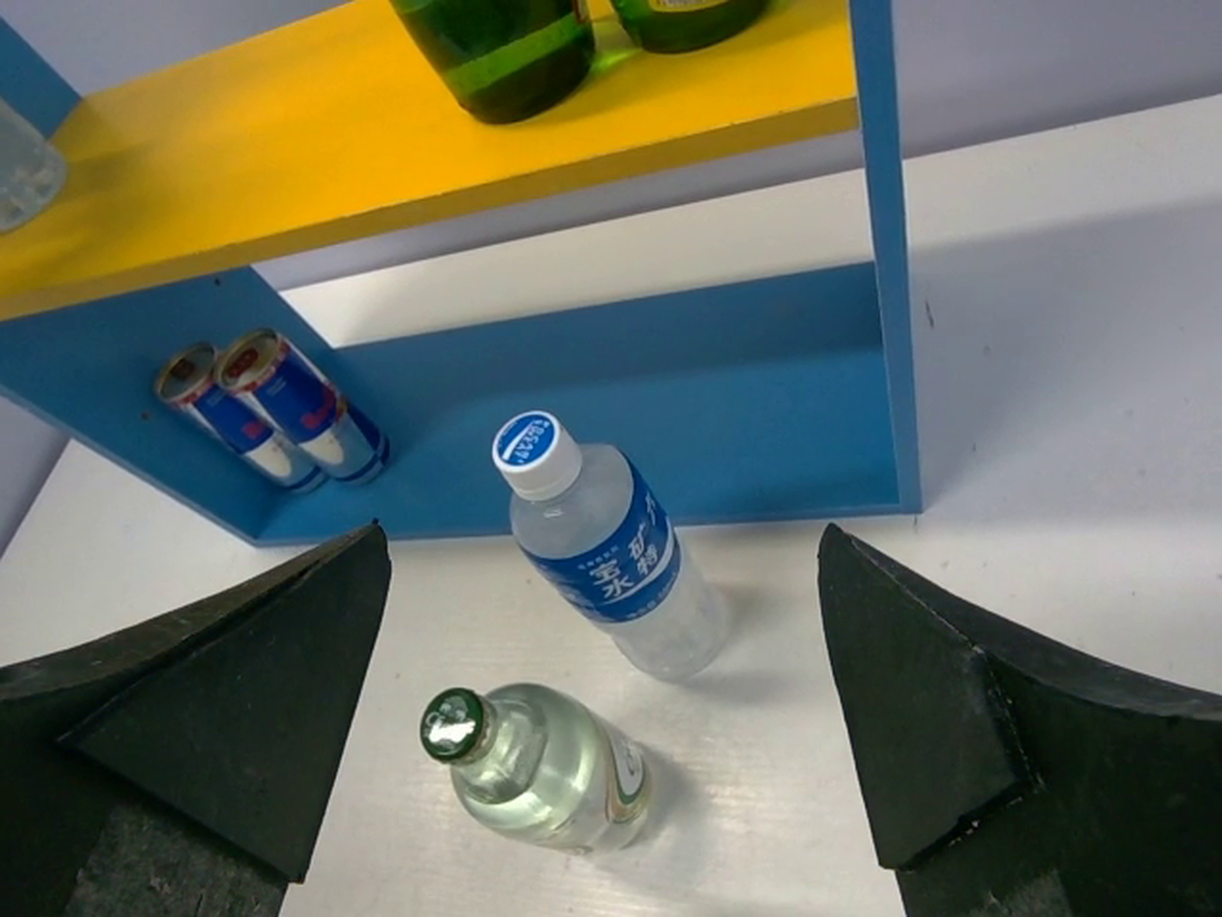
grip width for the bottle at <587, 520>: 0.06 m.
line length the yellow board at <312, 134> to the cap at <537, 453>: 0.19 m.
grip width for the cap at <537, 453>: 0.03 m.
